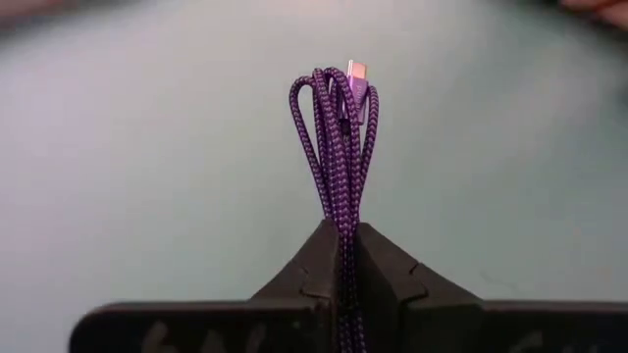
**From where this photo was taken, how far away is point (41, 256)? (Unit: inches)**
Depth: 8.0 in.

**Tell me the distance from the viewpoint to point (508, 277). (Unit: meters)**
Roughly 0.238 m.

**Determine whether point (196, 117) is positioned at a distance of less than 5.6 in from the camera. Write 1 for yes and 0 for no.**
0

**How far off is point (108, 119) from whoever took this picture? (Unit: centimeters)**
It's roughly 27.0 cm from the lens.

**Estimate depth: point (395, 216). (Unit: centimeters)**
It's roughly 25.4 cm from the lens.

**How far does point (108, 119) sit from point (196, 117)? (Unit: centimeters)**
I'd say 7.3 cm.

